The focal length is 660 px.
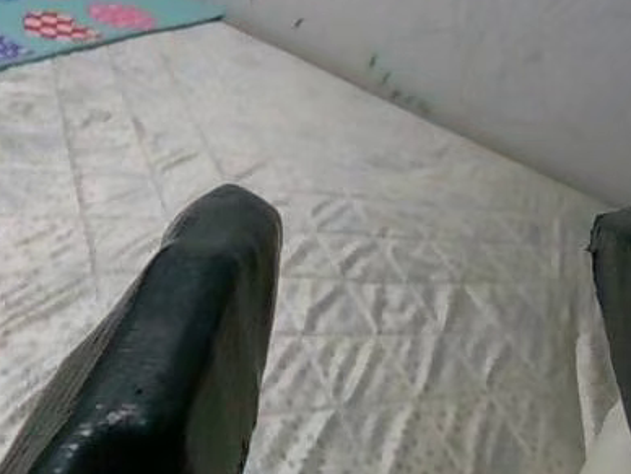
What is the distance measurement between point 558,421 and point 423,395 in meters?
0.164

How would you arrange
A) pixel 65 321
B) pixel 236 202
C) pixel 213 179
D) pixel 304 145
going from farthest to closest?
pixel 304 145, pixel 213 179, pixel 65 321, pixel 236 202

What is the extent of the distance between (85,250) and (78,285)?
5.6 centimetres

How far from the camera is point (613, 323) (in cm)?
9.6

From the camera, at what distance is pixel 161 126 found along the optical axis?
0.979 meters

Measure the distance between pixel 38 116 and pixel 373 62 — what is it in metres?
0.702

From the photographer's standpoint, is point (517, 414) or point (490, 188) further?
point (490, 188)

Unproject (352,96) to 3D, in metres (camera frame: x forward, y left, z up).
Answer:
(1.324, -0.076, 0.283)

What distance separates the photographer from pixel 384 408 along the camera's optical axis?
0.662 metres

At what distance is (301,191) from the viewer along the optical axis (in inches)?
37.31

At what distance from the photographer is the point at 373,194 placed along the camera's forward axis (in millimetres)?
1010

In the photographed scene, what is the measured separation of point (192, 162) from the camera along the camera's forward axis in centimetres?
92.5

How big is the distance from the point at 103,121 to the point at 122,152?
8.4cm

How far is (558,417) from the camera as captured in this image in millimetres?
729

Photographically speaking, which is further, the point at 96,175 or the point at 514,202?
the point at 514,202

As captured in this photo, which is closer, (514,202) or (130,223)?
(130,223)

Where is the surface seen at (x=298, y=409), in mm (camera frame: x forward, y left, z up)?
(628, 14, -158)

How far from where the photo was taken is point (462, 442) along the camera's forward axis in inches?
25.87

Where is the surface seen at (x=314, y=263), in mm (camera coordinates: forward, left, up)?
(819, -1, -31)

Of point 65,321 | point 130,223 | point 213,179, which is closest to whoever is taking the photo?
point 65,321

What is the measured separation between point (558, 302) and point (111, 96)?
719mm

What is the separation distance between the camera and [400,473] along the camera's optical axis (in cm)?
60.5
